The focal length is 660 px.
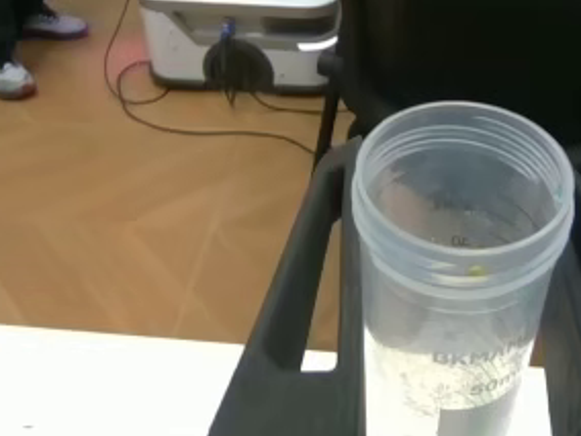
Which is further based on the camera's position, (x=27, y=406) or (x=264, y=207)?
(x=264, y=207)

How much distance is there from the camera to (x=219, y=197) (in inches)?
65.08

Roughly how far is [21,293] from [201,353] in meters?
1.151

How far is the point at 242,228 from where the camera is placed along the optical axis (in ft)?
5.124

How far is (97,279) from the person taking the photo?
147.1cm

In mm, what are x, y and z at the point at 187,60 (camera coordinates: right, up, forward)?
(-293, 462, 1980)

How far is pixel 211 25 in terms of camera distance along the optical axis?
1894 millimetres

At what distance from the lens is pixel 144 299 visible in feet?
4.642

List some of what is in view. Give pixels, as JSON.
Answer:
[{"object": "clear test tube", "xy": [449, 363]}]

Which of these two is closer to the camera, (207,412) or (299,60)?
(207,412)

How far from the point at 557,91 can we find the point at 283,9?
1211 mm

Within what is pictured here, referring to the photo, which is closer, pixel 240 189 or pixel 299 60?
pixel 240 189

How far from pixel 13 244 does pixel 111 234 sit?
209 mm

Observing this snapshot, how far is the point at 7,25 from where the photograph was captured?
1.986 m

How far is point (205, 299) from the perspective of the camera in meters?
1.402

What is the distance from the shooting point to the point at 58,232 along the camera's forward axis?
158.9cm

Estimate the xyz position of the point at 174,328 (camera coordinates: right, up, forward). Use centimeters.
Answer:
(-21.9, -21.5, 134.9)

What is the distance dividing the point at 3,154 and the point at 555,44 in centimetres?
154.2
